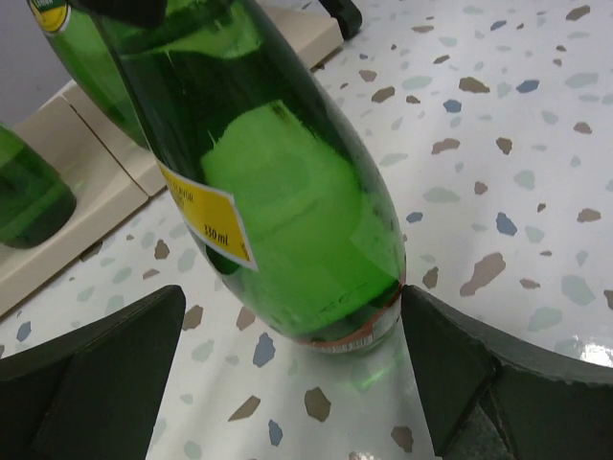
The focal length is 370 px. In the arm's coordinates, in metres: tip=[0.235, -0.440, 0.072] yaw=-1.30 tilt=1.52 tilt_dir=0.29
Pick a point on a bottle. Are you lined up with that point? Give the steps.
Bottle: pixel (278, 187)
Where the gripper would land if lowered straight down: (292, 294)
Offset right in the image: about 0.020 m (as if seen from straight overhead; perspective puts the point's pixel left of the landing spot)
Offset up in the image: about -0.007 m (as if seen from straight overhead; perspective puts the point's pixel above the landing spot)
Image right, in the arm's axes = (cos(yaw), sin(yaw)) = (cos(-1.30), sin(-1.30)) = (0.267, -0.964)
Image up, in the arm's axes = (-sin(yaw), cos(yaw)) = (0.964, 0.267)
Move = offset right * image right + offset up * image up = 0.020 * (0.267, -0.964) + (-0.007) * (0.964, 0.267) = (-0.001, -0.021) m
Goal = tip + move = (0.235, -0.440) + (-0.001, -0.021) = (0.234, -0.461) m
Length of the move = sqrt((-0.001)^2 + (-0.021)^2) = 0.021 m
Lined up (within 0.02 m)? 0.021 >= 0.02, so no
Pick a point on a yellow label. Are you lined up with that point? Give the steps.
Yellow label: pixel (48, 18)
Where the gripper would land if lowered straight down: (292, 294)
Offset right in the image: about -0.132 m
Offset up in the image: about 0.168 m
Image right, in the arm's axes = (cos(yaw), sin(yaw)) = (cos(-1.30), sin(-1.30)) = (0.267, -0.964)
Image up, in the arm's axes = (-sin(yaw), cos(yaw)) = (0.964, 0.267)
Move = offset right * image right + offset up * image up = -0.132 * (0.267, -0.964) + 0.168 * (0.964, 0.267) = (0.127, 0.172) m
Goal = tip + move = (0.235, -0.440) + (0.127, 0.172) = (0.362, -0.268) m
Length of the move = sqrt(0.127^2 + 0.172^2) = 0.214 m
Lined up (within 0.02 m)? 0.214 >= 0.02, so no
